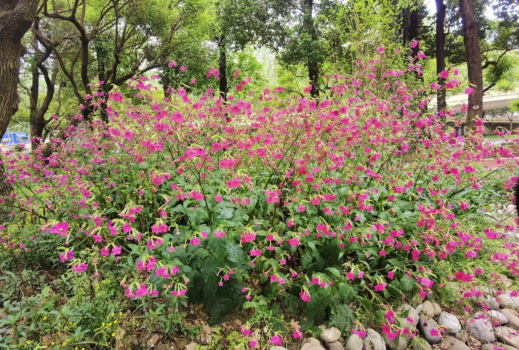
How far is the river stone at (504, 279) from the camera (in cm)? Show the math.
Edges: (494, 276), (511, 283)
True span ≈ 20.4 cm
Span in pixels = √((511 - 494)² + (283 - 276)²) = 18 px
Focal length ≈ 280 px
Distance from the camera = focal length · true span / span in pixels = 280 · 20.4 / 18 = 317.3 cm
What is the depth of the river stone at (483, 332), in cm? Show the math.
Edges: (467, 330), (493, 330)
True span ≈ 24.8 cm
Span in pixels = 493 - 467 = 26 px
Distance from the camera = focal length · true span / span in pixels = 280 · 24.8 / 26 = 267.1 cm
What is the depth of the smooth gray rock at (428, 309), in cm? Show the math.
Edges: (428, 300), (428, 316)
True span ≈ 15.9 cm
Span in pixels = 316 - 300 = 16 px
Distance from the camera = focal length · true span / span in pixels = 280 · 15.9 / 16 = 278.2 cm
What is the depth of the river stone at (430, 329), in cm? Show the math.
Edges: (423, 315), (431, 343)
True span ≈ 27.6 cm
Span in pixels = √((431 - 423)² + (343 - 315)²) = 29 px
Distance from the camera = focal length · true span / span in pixels = 280 · 27.6 / 29 = 266.5 cm
